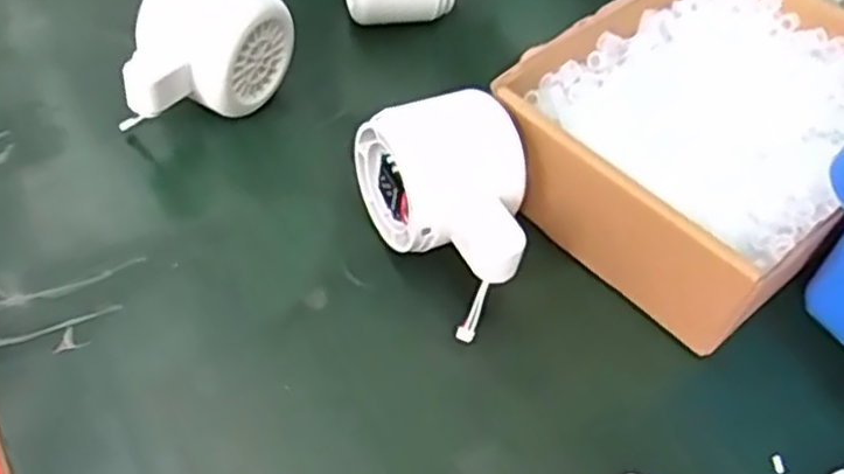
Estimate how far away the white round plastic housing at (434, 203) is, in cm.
32.0
